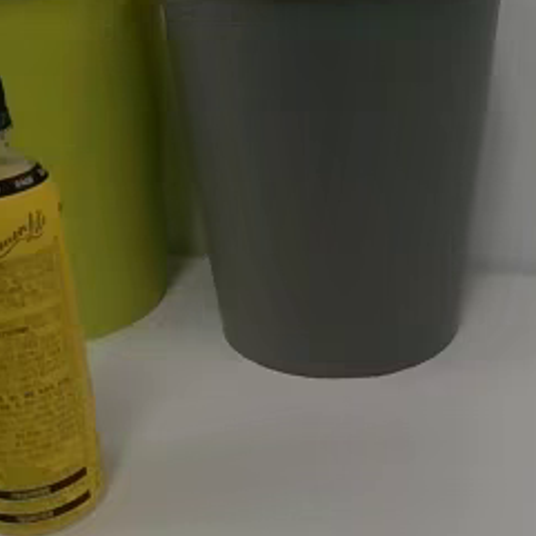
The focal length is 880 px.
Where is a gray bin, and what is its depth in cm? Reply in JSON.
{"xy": [334, 147], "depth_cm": 45.2}
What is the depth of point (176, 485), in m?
0.430
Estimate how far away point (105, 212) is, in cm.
55.3
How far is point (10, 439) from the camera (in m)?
0.379
